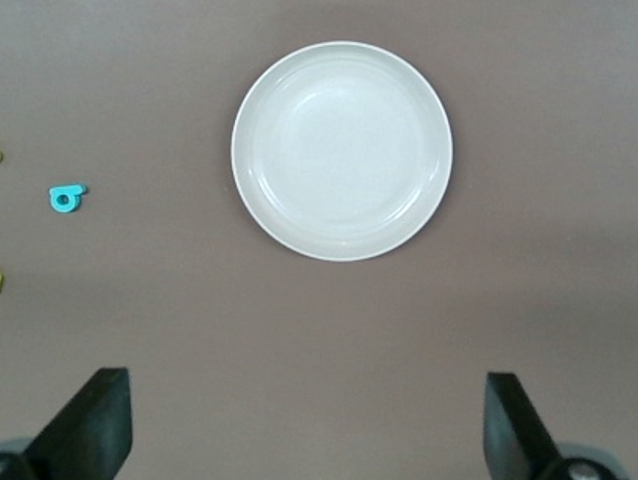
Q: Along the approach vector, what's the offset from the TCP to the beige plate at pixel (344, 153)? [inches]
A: 16 inches
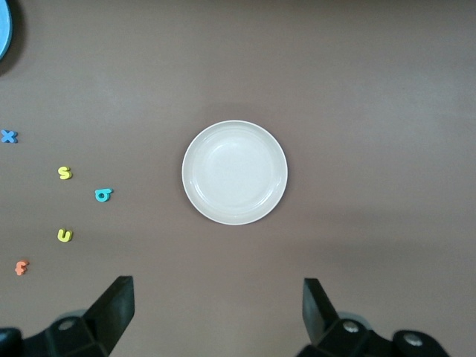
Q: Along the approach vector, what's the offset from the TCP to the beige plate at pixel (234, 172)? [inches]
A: 16 inches
